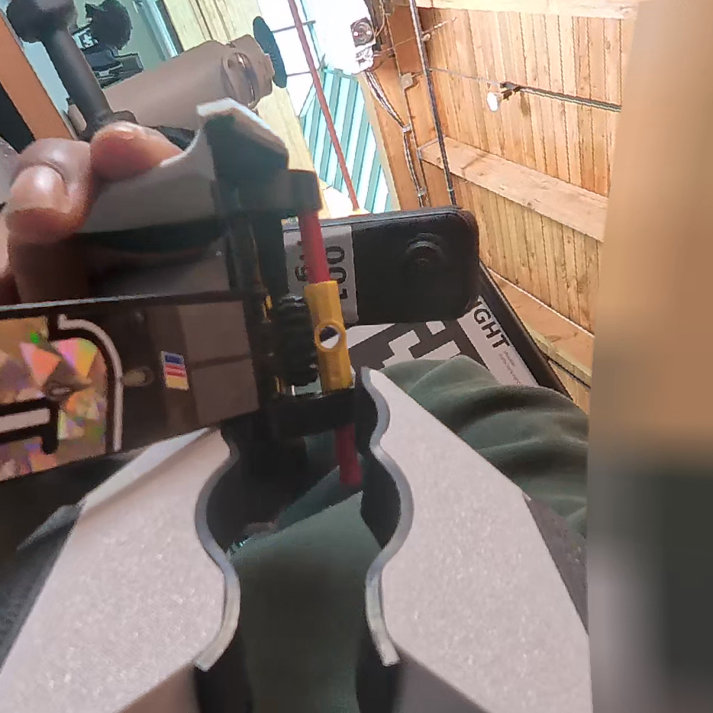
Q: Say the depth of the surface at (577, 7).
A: Depth: 141.4 inches.
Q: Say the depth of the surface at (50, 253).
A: Depth: 5.9 inches.
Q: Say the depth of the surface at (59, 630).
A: Depth: 2.6 inches.
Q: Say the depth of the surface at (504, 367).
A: Depth: 32.0 inches.
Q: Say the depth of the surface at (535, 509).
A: Depth: 3.7 inches.
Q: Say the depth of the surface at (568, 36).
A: Depth: 159.2 inches.
